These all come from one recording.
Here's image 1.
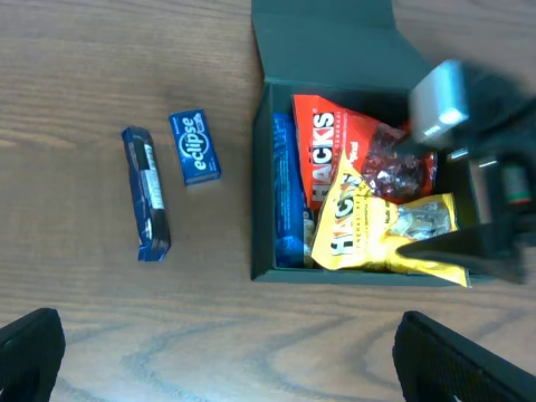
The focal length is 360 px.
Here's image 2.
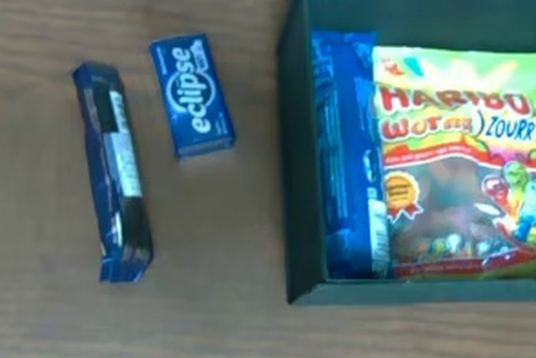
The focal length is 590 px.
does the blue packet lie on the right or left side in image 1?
Left.
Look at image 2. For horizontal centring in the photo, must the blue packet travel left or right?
Right.
